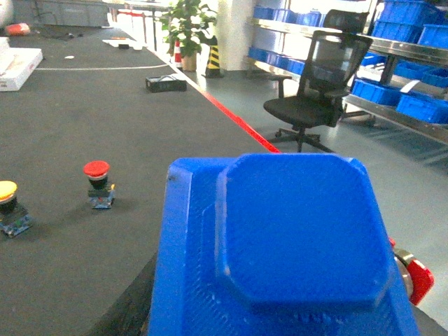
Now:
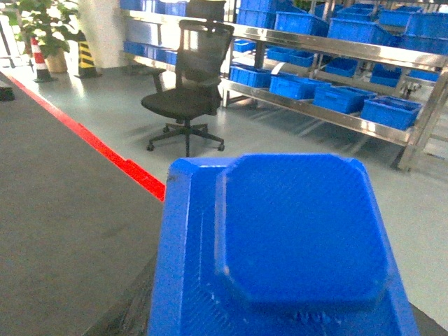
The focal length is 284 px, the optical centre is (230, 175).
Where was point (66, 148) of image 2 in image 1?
[231, 137]
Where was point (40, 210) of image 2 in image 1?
hidden
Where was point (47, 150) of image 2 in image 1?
[217, 136]
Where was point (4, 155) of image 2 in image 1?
[186, 136]
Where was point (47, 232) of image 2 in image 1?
hidden
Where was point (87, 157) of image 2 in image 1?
[249, 148]
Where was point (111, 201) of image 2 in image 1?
hidden
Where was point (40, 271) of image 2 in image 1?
hidden
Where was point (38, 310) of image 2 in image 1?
hidden
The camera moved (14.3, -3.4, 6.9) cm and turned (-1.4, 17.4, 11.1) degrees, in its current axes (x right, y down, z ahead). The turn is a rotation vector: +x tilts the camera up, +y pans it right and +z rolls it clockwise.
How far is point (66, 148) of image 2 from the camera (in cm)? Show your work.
In image 1: (231, 137)
Lens distortion: small
Corrected for the turn = (231, 137) rotated by (1.4, -17.4, -11.1) degrees = (134, 137)
Shift in x = 134 - 66 = 68 px
Pixels from centre = 134 - 230 = -96 px
Depth = (focal length * move right - pixels from centre * move ahead) / shift = (284 * 14.3 - (-96) * 6.9) / 68 = (4061.2 - (-662.4)) / 68 = 4723.6 / 68 = 69.5 cm
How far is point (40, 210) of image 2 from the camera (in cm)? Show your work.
In image 1: hidden, so can't triangulate
Depth by eye ~ 48.7 cm
